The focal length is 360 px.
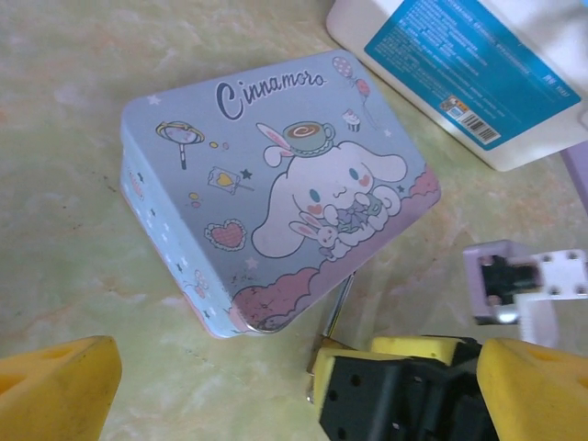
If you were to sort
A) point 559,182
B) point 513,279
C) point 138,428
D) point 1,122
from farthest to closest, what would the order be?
point 559,182 → point 1,122 → point 138,428 → point 513,279

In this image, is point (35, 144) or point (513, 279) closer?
point (513, 279)

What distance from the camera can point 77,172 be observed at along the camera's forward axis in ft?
0.72

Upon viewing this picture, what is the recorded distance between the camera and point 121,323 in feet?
0.66

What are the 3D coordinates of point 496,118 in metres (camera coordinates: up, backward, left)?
(0.105, -0.372, -0.210)

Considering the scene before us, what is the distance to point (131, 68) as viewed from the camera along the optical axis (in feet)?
0.85

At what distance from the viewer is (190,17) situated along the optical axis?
303mm

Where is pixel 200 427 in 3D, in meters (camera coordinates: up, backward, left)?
(-0.116, -0.201, 0.052)

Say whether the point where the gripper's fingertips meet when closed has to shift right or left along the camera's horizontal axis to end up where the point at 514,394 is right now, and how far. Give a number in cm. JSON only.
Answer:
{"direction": "right", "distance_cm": 4.8}

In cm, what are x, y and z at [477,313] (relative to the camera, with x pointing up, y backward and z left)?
(-4.4, -16.9, -8.6)

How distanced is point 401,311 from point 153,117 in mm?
234

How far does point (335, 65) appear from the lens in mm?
246

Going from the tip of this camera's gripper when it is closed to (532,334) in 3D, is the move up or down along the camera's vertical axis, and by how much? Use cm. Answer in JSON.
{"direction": "down", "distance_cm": 1.8}

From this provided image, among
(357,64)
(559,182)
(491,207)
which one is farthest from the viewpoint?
(559,182)

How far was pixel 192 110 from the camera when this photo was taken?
18.3cm

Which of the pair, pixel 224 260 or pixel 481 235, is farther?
pixel 481 235

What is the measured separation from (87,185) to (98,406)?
0.17 meters

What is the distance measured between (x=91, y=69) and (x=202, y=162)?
0.14m

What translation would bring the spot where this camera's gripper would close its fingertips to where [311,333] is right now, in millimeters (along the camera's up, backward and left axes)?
(-49, -157, -11)

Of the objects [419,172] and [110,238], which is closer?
[110,238]

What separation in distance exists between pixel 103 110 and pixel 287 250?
164 mm

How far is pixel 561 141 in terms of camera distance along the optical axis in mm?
365

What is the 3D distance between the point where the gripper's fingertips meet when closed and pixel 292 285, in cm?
7.9

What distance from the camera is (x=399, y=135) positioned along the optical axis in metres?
0.25

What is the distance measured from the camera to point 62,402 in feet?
0.24

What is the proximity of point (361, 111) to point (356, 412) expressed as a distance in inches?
7.09

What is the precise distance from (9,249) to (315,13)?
35.3 cm
